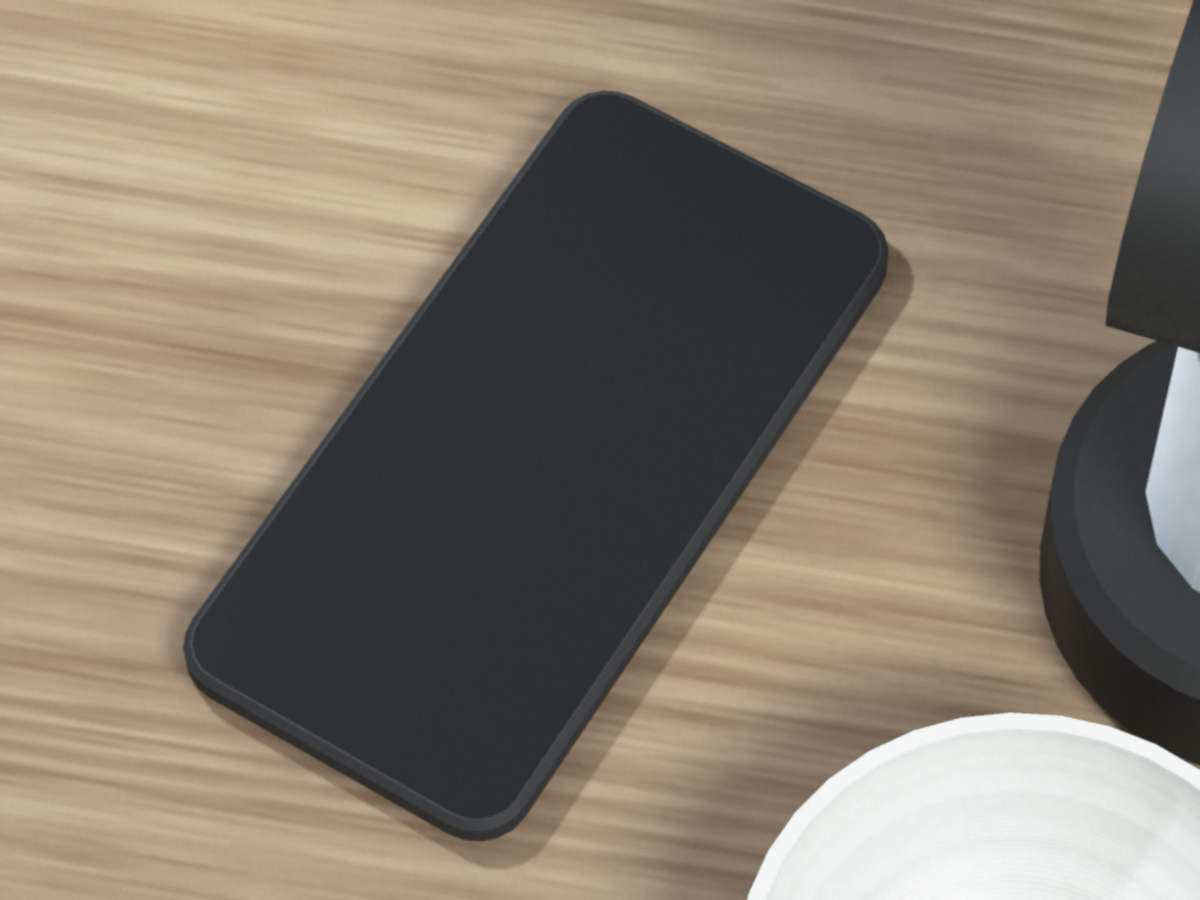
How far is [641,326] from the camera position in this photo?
82.3 cm

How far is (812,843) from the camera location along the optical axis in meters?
0.75

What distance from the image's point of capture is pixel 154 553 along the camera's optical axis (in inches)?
31.87

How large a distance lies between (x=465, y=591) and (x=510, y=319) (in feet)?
0.20

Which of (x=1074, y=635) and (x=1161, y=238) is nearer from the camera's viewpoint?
(x=1161, y=238)

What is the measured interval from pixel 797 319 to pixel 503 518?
0.239 ft

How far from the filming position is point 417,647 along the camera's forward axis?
790 mm

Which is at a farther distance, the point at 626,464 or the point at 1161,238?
the point at 626,464

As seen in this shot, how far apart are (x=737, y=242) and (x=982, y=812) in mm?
135

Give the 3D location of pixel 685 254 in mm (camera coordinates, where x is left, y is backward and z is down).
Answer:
(-17, -830, -39)

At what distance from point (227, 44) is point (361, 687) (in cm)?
15.6

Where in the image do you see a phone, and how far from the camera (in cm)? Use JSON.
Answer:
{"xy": [536, 464], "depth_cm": 80.8}

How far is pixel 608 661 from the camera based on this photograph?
788 millimetres

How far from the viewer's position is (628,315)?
0.82 m

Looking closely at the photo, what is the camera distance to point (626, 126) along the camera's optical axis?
2.772 ft

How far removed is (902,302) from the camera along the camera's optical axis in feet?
2.74

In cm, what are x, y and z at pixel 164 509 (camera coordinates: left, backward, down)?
(8.6, -81.4, 1.2)
